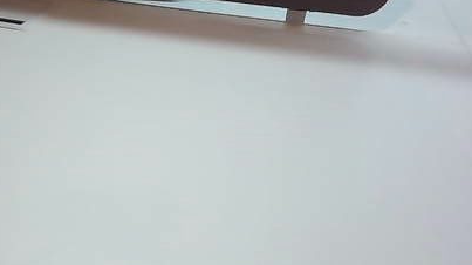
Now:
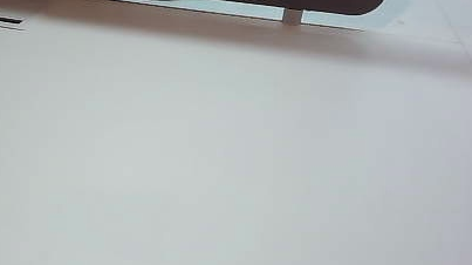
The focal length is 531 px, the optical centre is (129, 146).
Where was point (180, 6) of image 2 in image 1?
[182, 7]
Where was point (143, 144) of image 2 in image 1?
[144, 145]
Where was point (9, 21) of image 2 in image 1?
[11, 22]
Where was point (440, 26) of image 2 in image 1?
[444, 27]
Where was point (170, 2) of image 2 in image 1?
[172, 3]
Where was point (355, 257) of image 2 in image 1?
[358, 258]
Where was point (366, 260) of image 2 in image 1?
[368, 261]
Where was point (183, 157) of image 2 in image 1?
[184, 157]
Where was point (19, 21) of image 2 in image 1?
[21, 22]
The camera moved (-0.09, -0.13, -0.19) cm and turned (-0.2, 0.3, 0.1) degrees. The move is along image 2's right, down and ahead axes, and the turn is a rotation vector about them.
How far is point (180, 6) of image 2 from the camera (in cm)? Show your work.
Same point in image 1: (182, 7)
Lens distortion: small
Without the rotation = (182, 7) rotated by (0.2, -0.3, -0.1) degrees = (179, 5)
Disparity in x = 179 − 180 = -1 px, too small to triangulate
Depth ≈ 73.6 cm
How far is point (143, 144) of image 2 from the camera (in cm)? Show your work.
Same point in image 1: (144, 145)
Lens distortion: small
Without the rotation = (144, 145) rotated by (0.2, -0.3, -0.1) degrees = (141, 143)
Disparity in x = 141 − 143 = -2 px, too small to triangulate
Depth ≈ 42.7 cm
